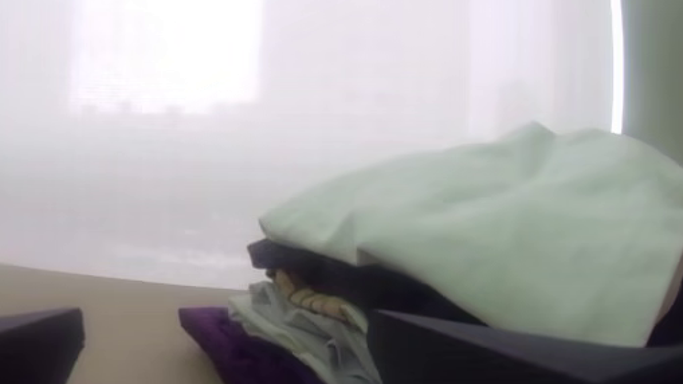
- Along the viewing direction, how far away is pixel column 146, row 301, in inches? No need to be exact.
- Approximately 19 in.
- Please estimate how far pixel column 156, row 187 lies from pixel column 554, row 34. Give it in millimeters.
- Approximately 705 mm.
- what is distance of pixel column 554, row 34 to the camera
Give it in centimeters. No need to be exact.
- Approximately 70 cm.
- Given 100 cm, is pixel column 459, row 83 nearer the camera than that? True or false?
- True.
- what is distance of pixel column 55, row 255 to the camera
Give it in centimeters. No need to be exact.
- Approximately 64 cm.
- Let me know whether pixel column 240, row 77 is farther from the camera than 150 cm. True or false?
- False.
